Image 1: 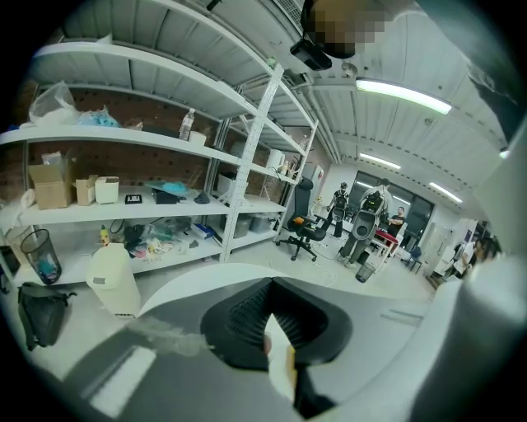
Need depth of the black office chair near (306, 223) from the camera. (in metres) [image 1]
Roughly 1.49 m from the viewpoint.
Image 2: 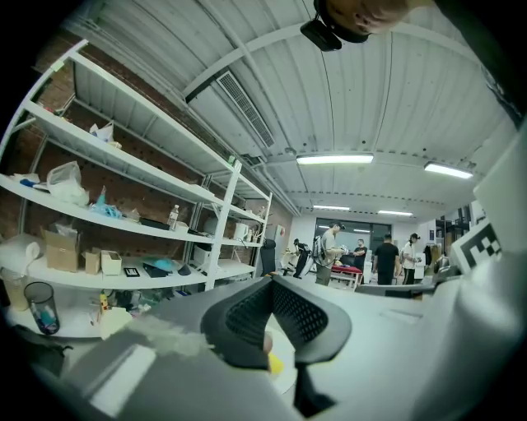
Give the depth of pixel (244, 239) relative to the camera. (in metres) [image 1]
That's 1.37 m.
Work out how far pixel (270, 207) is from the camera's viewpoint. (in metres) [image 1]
The camera is 1.52 m from pixel (270, 207).
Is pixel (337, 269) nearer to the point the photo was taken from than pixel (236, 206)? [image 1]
no
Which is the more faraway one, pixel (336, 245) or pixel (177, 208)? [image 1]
The more distant is pixel (336, 245).
